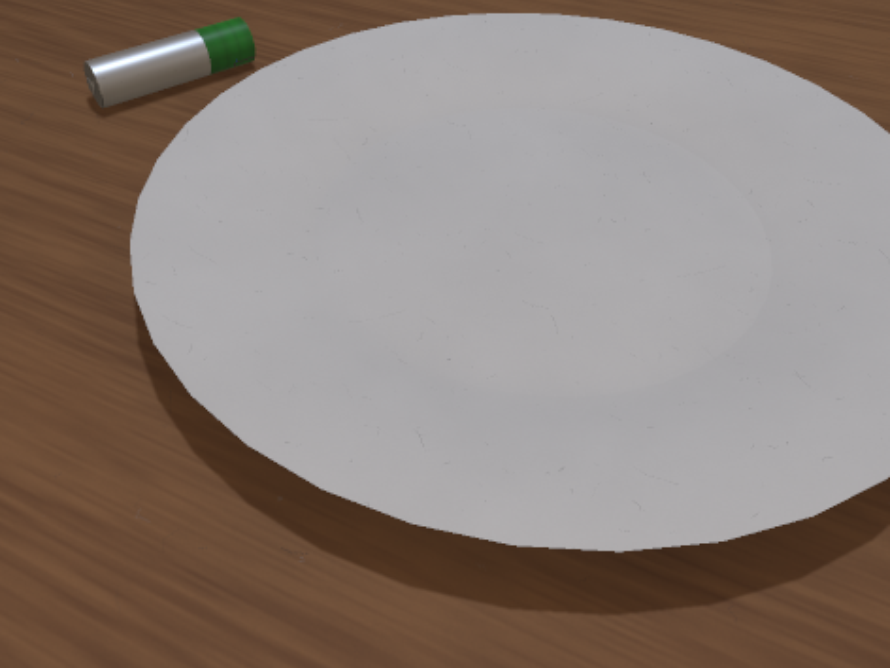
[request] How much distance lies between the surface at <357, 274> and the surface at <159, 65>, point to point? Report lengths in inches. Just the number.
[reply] 5.4
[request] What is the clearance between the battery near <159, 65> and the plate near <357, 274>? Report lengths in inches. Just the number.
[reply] 1.1
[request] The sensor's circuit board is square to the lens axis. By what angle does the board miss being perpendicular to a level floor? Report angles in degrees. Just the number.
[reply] 45
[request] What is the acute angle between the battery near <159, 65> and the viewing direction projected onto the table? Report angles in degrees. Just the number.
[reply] 52
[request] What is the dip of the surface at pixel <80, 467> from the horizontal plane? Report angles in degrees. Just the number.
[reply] 0
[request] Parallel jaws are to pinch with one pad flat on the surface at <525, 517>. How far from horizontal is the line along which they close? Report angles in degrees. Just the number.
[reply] 77
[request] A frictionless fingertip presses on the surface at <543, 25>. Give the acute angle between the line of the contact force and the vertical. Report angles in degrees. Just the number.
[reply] 12
